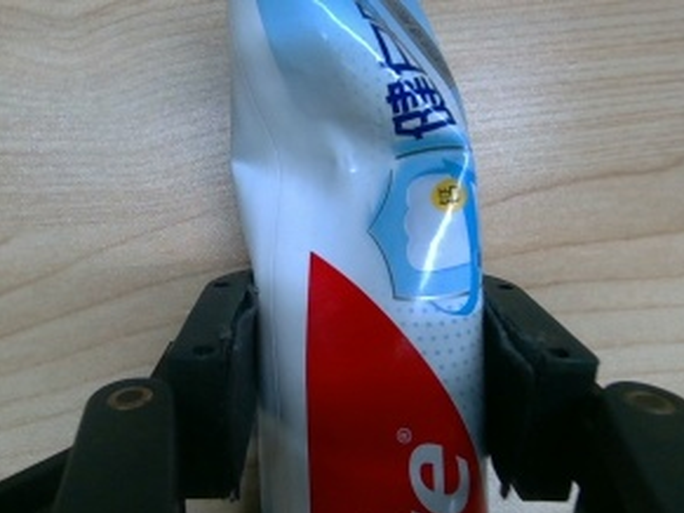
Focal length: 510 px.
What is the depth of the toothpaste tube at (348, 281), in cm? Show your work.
Physical span ≈ 3.5 cm
Opposite edges: (258, 286), (481, 274)
Span in the image = √((481 - 258)² + (286 - 274)²) = 223 px
Depth = focal length · physical span / span in the image = 510 · 3.5 / 223 = 8.0 cm
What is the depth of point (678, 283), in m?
0.120
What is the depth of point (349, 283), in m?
0.078
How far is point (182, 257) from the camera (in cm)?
11.2
